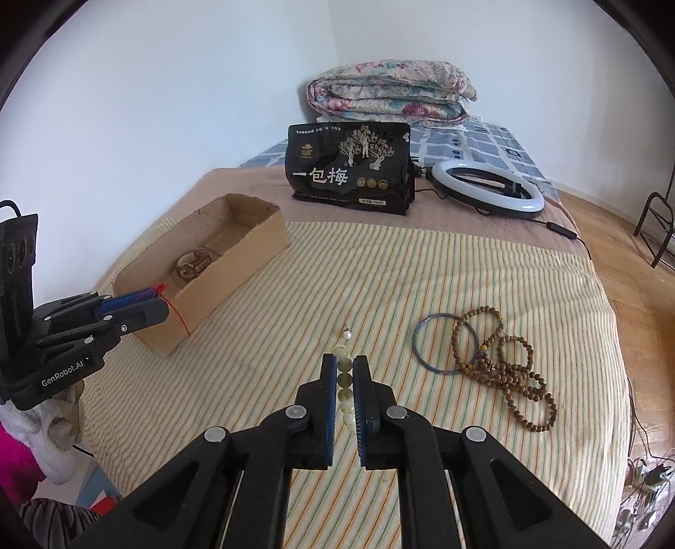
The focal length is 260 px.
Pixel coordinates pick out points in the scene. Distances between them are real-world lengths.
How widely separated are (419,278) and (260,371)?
208 millimetres

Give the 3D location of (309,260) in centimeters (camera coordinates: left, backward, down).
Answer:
(4.1, -35.1, -4.5)

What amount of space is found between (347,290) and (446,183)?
0.297 m

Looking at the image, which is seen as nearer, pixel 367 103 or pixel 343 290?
pixel 343 290

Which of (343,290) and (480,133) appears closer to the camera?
(343,290)

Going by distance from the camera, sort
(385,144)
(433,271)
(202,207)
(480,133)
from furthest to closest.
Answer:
(480,133) > (202,207) > (385,144) > (433,271)

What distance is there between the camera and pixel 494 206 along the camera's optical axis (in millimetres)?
367

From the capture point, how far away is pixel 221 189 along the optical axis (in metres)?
0.594

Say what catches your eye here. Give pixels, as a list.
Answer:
- cream bead bracelet (344, 382)
- blue bangle (443, 342)
- small pearl earring (347, 334)
- white ring light (487, 188)

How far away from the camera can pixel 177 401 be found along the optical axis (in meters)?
0.228

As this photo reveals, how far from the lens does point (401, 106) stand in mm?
882

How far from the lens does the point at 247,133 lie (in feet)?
2.536

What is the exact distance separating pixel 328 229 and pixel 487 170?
1.420 ft

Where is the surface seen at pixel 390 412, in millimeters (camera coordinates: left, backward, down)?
(-16, -73, 37)

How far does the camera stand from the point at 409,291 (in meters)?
0.290

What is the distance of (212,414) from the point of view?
0.218 metres

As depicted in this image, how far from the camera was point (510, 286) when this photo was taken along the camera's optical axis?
275 millimetres

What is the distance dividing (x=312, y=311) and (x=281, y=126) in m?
0.992
